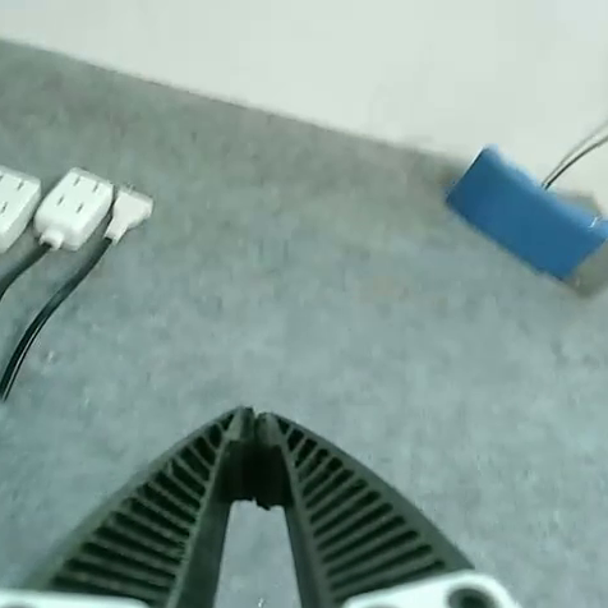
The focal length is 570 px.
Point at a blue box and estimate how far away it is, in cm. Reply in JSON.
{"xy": [538, 228], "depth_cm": 48.0}
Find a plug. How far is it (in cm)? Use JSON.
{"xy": [128, 203], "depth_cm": 36.7}
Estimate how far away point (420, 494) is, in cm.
32.4
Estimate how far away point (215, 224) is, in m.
0.387
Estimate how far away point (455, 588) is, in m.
0.074
